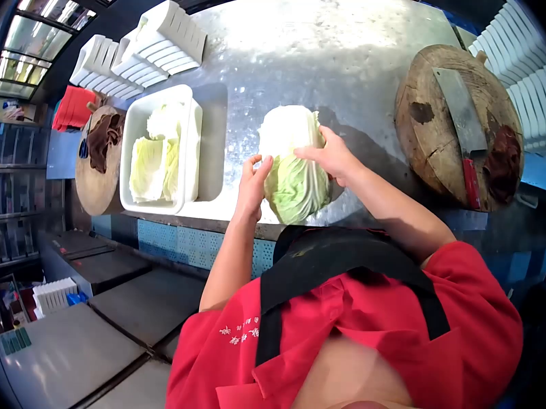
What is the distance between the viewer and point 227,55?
20.06 inches

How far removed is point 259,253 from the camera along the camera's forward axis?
4.413ft

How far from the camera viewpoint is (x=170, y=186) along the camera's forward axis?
0.527 meters

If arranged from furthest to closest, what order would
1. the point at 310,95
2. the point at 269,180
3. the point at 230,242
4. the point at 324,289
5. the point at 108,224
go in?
the point at 108,224
the point at 310,95
the point at 269,180
the point at 230,242
the point at 324,289

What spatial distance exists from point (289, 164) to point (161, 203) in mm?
383

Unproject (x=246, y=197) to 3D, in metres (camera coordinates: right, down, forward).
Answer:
(-0.046, -0.012, 0.361)

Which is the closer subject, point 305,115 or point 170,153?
point 305,115

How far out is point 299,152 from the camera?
1.202 feet

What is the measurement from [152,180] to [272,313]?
0.482 metres

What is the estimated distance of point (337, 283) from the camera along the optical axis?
0.213 metres

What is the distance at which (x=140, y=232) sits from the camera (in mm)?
1590

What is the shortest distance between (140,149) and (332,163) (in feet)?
1.537

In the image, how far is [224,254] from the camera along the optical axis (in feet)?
1.147

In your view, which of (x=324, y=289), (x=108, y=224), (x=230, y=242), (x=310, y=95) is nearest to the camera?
(x=324, y=289)

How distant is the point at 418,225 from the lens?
0.264 m

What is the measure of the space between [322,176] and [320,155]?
72 millimetres

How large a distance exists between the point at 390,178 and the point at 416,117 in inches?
6.56

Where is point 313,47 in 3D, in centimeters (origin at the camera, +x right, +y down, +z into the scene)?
(11.4, -42.6, 44.7)

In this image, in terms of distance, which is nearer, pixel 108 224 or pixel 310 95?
pixel 310 95

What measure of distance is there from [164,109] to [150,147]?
123 mm

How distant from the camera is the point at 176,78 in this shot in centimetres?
56.4

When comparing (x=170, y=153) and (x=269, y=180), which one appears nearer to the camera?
(x=269, y=180)

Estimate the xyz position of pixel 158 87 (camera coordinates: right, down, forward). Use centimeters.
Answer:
(-41.3, -42.8, 59.4)
